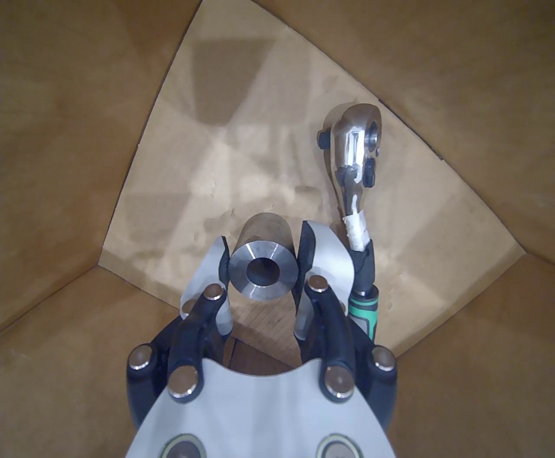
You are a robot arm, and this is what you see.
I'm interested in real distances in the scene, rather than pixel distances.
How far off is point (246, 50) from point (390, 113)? That's roughly 3.7 in.
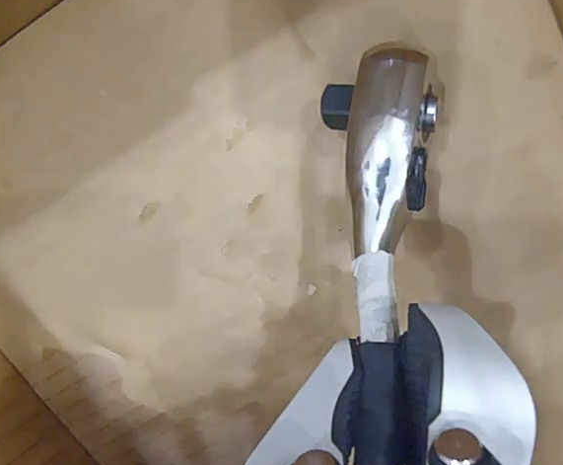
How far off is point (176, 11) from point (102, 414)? That's roughly 5.5 in.
